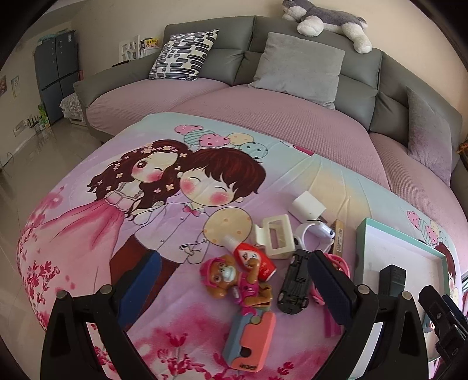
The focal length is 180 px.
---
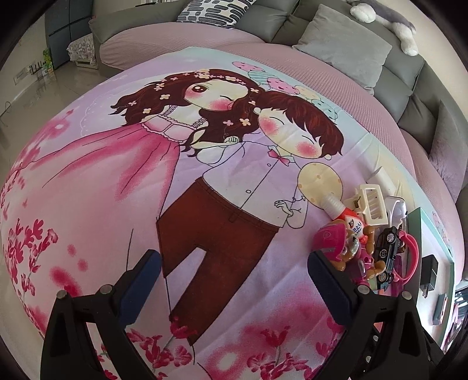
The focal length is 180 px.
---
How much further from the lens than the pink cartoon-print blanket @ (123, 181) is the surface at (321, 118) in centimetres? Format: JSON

{"value_cm": 10.6}

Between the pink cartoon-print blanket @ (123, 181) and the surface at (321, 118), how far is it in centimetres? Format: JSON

{"value_cm": 28.2}

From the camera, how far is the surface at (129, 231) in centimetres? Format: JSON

{"value_cm": 11.9}

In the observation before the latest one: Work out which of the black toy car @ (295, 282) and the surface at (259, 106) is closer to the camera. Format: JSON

{"value": "black toy car @ (295, 282)"}

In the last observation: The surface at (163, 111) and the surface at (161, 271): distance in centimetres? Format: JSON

{"value_cm": 17.5}

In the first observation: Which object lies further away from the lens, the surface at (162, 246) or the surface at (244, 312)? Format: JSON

{"value": "surface at (162, 246)"}

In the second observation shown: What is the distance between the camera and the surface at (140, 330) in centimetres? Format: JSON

{"value_cm": 8.8}

